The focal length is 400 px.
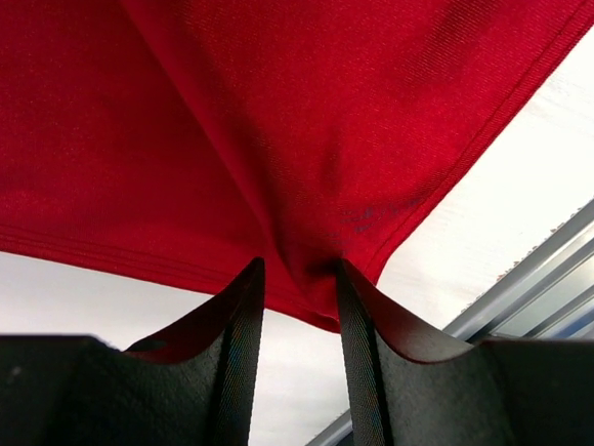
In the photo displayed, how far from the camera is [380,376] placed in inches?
2.66

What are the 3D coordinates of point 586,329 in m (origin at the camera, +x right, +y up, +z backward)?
(0.159, -0.059, -0.215)

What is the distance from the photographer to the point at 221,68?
102 millimetres

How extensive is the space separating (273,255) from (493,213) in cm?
8.7

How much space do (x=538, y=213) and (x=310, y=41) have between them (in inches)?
4.60

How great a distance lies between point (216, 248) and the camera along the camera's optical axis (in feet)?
0.504

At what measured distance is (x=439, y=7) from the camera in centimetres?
9.8

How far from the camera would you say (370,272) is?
0.163m

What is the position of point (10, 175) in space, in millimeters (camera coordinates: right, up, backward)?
(-89, 15, -126)

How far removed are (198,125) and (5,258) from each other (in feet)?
0.325

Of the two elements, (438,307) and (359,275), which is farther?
(438,307)

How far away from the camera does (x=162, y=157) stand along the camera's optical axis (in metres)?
0.124

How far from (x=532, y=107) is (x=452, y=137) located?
1.10 inches

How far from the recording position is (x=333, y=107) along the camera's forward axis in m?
0.113

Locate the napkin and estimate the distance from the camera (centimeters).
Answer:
(287,123), 11.5 centimeters

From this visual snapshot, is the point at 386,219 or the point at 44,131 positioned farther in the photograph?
the point at 386,219

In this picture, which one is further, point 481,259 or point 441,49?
point 481,259

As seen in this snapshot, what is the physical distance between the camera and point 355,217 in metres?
0.140
